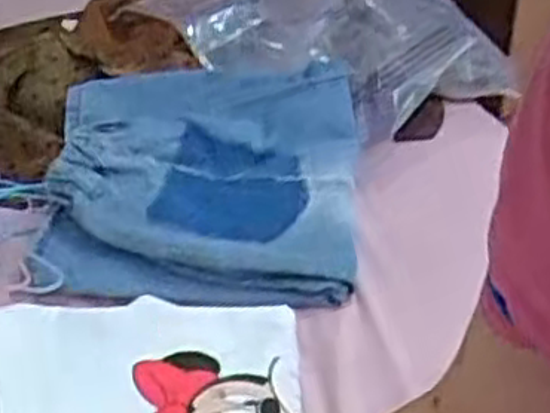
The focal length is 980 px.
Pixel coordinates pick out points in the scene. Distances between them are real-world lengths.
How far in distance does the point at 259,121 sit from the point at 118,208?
0.517ft

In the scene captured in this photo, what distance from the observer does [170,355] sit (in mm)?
735

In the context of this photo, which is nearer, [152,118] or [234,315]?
[234,315]

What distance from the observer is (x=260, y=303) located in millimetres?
769

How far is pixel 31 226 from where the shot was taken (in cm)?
86.5

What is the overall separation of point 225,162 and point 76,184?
0.443 feet

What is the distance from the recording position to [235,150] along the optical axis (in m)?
0.876

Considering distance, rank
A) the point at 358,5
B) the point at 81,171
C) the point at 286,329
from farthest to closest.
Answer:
the point at 358,5
the point at 81,171
the point at 286,329

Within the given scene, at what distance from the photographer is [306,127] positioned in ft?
2.901

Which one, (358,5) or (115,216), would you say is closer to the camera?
(115,216)

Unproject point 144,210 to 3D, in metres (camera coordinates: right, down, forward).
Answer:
(-0.110, 0.003, 0.820)

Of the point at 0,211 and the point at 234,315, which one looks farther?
the point at 0,211

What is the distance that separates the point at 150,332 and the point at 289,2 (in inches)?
16.81

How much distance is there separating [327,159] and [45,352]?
301 millimetres

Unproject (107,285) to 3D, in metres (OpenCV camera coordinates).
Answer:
(-0.135, 0.064, 0.782)

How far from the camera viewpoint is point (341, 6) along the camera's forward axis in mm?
1013

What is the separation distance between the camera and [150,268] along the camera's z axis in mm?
792

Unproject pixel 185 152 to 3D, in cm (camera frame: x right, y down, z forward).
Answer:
(-8.1, -4.8, 86.7)

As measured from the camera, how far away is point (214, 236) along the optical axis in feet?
2.654

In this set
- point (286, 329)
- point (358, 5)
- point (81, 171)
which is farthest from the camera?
point (358, 5)

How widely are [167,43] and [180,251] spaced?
275 millimetres

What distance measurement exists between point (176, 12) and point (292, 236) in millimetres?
316

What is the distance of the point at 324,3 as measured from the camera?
1014 millimetres
